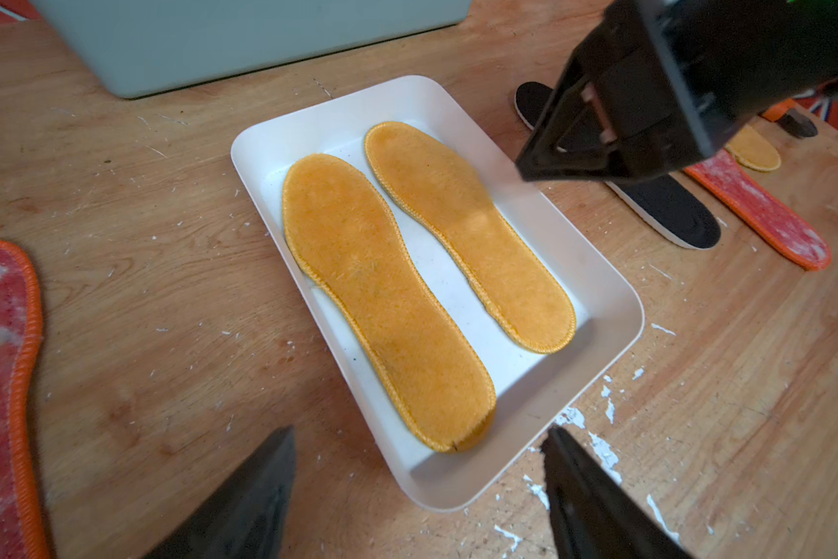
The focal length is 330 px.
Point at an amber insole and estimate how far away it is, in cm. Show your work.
Position in the image: (428, 178)
Endpoints: (382, 123), (567, 342)
Span in pixels = √((567 − 382)² + (342 − 123)²) = 287 px
Real span ≈ 23.2 cm
Depth = focal length × real span / span in pixels = 330 × 23.2 / 287 = 26.7 cm
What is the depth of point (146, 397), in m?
0.192
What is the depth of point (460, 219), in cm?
26.4
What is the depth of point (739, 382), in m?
0.240
